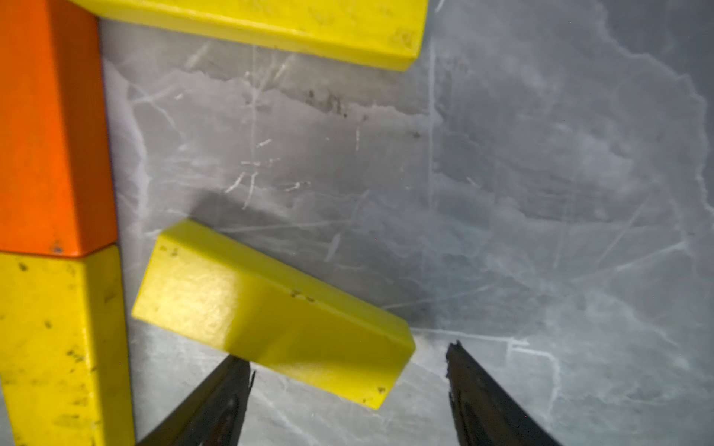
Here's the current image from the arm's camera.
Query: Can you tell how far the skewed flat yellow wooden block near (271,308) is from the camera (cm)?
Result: ~7.9 cm
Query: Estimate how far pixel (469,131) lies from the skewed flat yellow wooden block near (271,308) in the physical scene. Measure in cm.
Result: ~8.6 cm
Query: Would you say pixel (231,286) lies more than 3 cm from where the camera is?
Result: Yes
